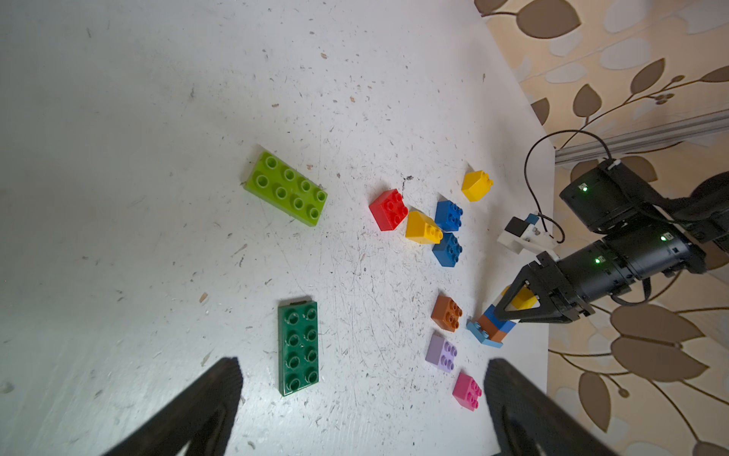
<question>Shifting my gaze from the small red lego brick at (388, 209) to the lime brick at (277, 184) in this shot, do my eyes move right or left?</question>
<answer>Left</answer>
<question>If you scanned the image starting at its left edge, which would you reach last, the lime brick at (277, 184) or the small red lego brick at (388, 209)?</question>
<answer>The small red lego brick</answer>
